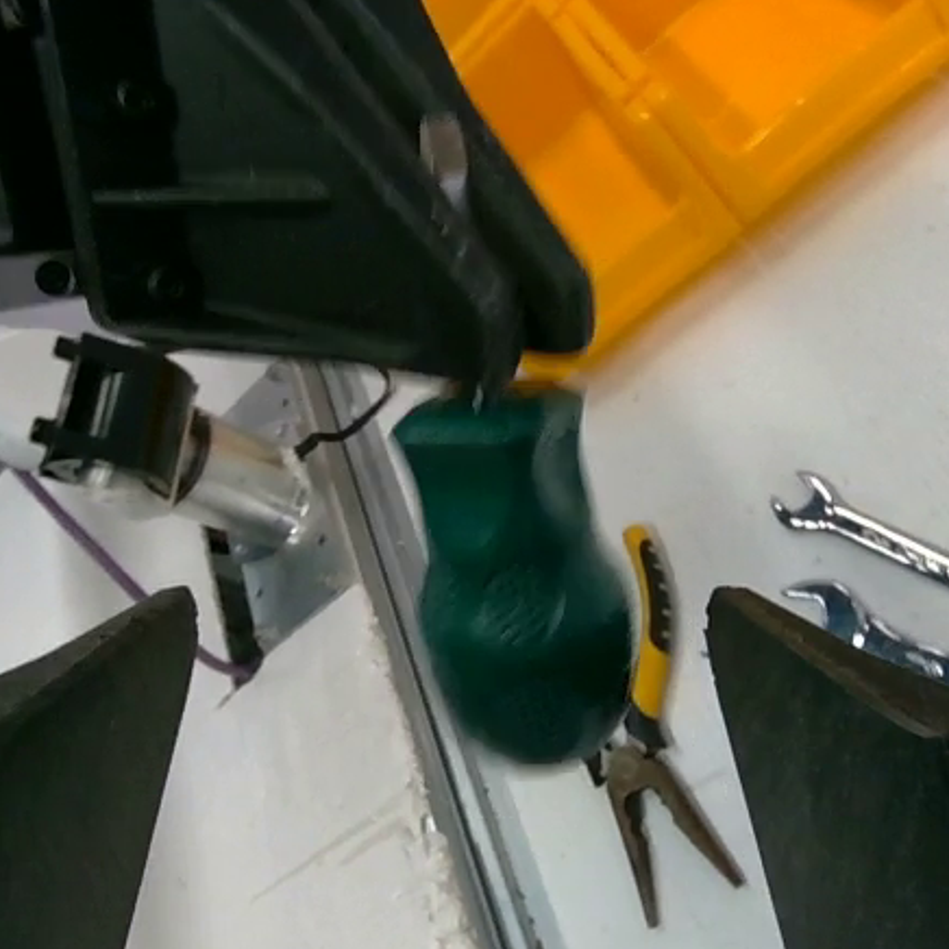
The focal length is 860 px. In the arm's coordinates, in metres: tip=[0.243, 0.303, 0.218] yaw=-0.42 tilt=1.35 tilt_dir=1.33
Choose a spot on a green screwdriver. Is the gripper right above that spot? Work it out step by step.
Green screwdriver: at (503, 534)
Spot straight below the gripper: (840, 746)
Error right in the picture ≈ 0.022 m (measured parallel to the ground, though from here the point appears left of the landing spot)
Error up in the picture ≈ 0.004 m
Picture right, in the arm's axes = (cos(yaw), sin(yaw)) = (cos(-0.42), sin(-0.42)) = (0.913, -0.408)
Picture up, in the arm's axes = (-sin(yaw), cos(yaw)) = (0.408, 0.913)
Move = error right · picture right + error up · picture up = 0.022 · (0.913, -0.408) + 0.004 · (0.408, 0.913) = (0.022, -0.005) m
Goal = tip + move = (0.243, 0.303) + (0.022, -0.005) = (0.265, 0.298) m
Distance to move = √(0.022² + (-0.005)²) = 0.023 m
Lined up (within 0.02 m)? 0.023 ≥ 0.02, so no
